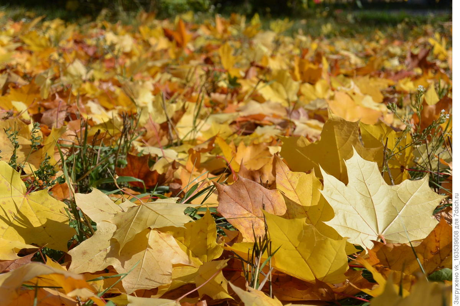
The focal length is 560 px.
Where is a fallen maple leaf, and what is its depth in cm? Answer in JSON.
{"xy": [379, 206], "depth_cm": 57.8}
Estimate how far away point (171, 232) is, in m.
0.590
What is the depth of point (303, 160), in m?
0.689
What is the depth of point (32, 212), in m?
0.599
